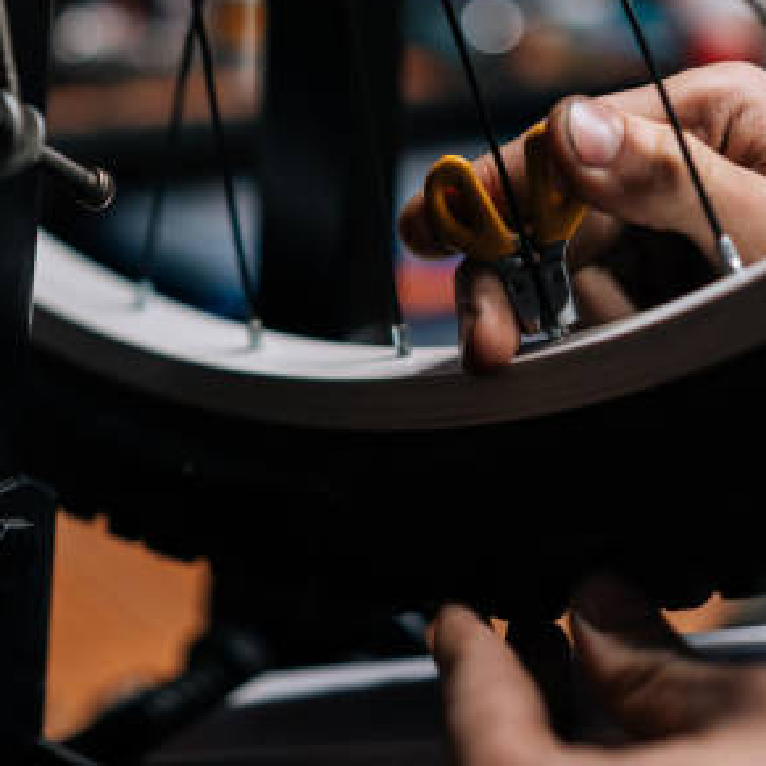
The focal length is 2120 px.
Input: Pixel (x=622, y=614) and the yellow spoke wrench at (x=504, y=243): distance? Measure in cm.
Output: 8.3
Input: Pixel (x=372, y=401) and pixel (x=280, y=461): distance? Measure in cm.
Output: 2.9
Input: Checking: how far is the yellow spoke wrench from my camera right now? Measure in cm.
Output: 45.4
